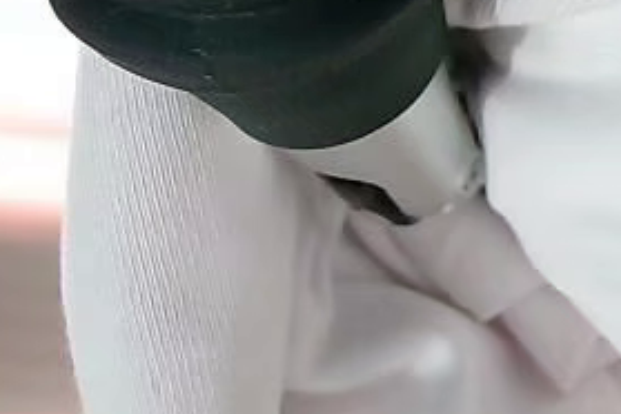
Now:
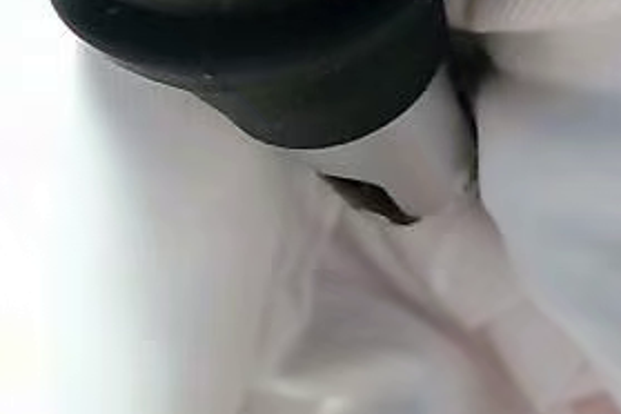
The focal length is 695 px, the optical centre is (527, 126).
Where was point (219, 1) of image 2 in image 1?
on the gripper
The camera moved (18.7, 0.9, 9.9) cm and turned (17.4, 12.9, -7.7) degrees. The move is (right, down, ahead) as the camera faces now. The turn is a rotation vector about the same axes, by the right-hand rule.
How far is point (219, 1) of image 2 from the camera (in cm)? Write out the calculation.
Same point in image 1: it moves with the camera, so can't triangulate
Depth by eye: about 6.8 cm
